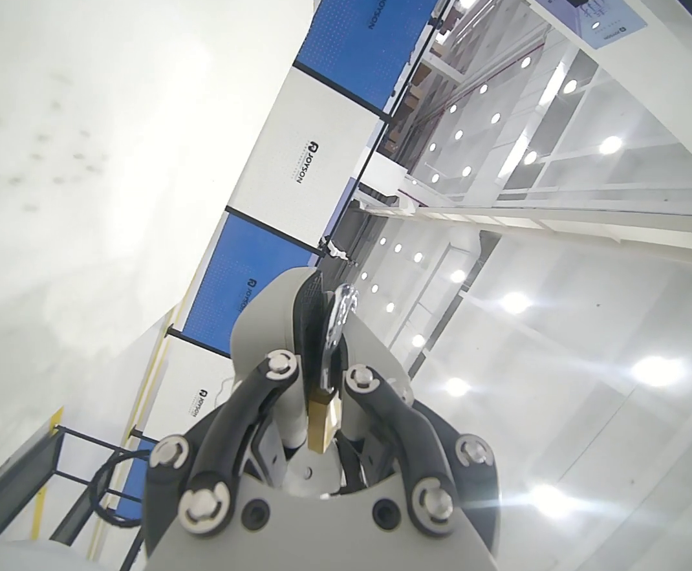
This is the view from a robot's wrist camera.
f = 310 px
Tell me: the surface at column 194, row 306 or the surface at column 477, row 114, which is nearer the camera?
The surface at column 194, row 306

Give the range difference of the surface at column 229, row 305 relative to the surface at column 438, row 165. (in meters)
-7.37 m

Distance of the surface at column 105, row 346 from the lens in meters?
0.35 m

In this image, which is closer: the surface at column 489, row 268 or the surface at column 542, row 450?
The surface at column 542, row 450

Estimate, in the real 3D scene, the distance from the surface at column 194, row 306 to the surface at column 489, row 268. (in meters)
7.21 m

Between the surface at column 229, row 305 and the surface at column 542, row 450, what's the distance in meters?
6.14 m

